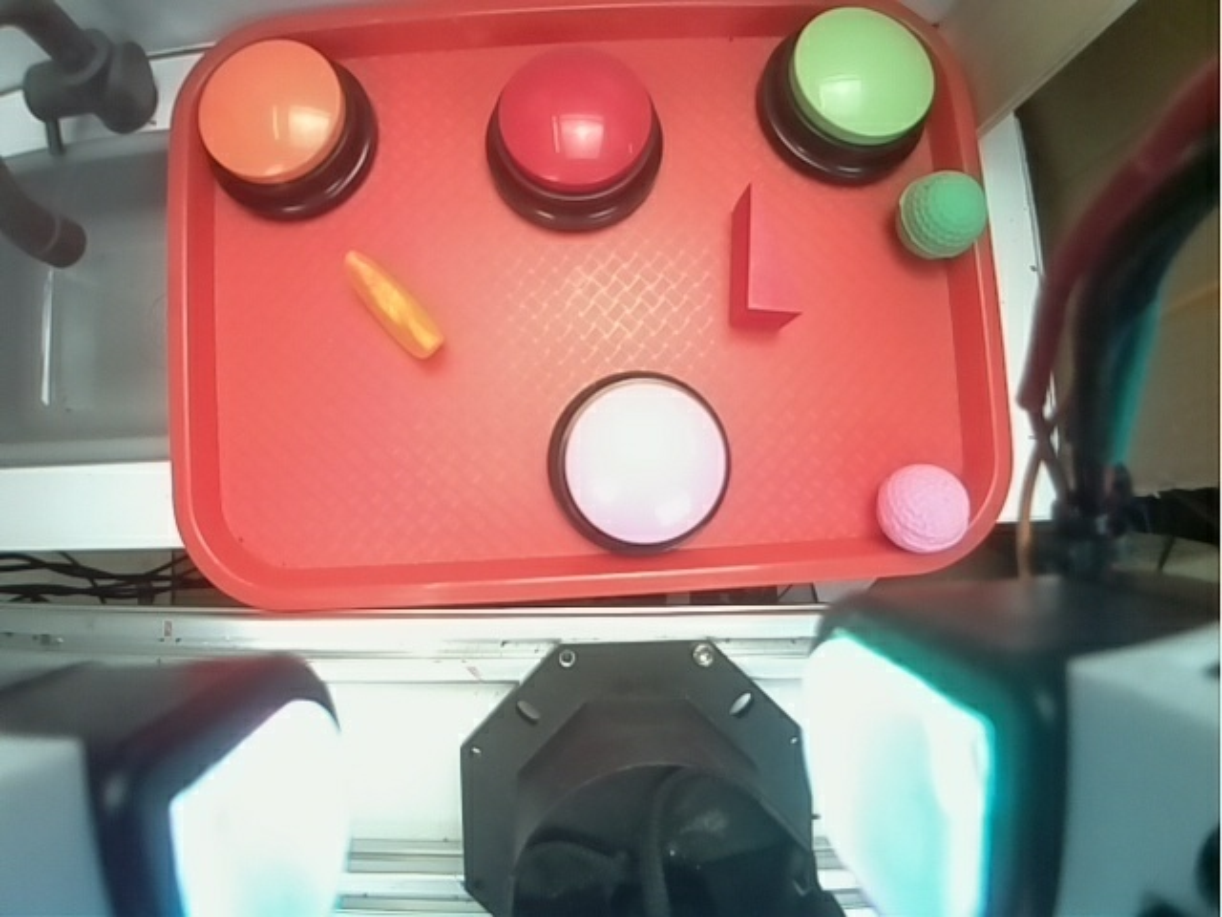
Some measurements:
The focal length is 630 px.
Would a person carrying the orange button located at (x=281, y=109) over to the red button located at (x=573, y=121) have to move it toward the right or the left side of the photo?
right
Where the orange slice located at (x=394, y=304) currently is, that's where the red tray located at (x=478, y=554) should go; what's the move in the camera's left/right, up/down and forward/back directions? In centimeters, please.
left by 3.9 cm; up by 12.2 cm; back by 1.0 cm
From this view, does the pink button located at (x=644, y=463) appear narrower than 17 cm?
yes
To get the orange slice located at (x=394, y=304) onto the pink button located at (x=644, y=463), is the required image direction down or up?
down
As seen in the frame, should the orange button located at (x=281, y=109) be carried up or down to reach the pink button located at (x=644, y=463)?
down
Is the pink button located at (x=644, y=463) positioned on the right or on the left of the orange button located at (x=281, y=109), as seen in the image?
right
